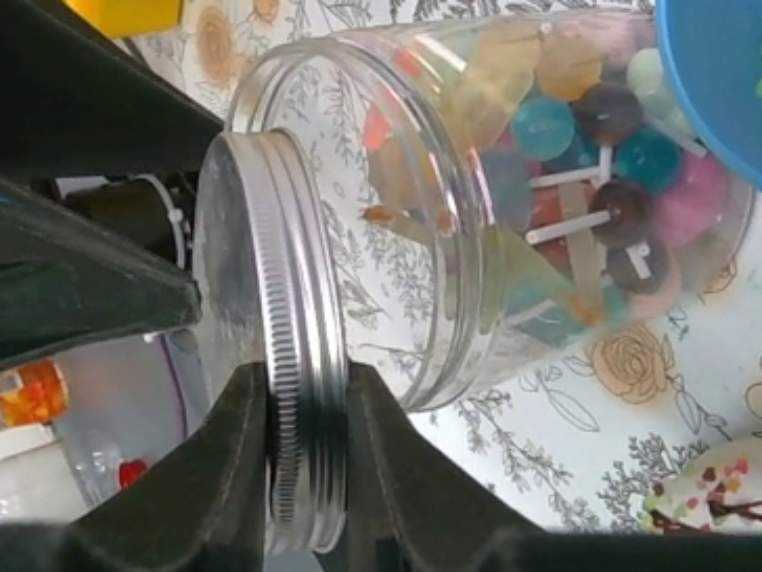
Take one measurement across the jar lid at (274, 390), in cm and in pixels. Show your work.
Actual size ~ 7.2 cm
Edges: (255, 133), (287, 548)
Size in the image = sqrt((287 - 255)**2 + (548 - 133)**2) = 416 px
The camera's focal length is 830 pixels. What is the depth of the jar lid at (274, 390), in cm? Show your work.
Depth = focal length * actual size / size in the image = 830 * 7.2 / 416 = 14.4 cm
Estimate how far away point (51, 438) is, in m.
0.912
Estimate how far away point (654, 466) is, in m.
0.239
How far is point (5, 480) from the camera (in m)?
0.797
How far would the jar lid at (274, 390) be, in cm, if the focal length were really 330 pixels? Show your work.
Depth = focal length * actual size / size in the image = 330 * 7.2 / 416 = 5.7 cm
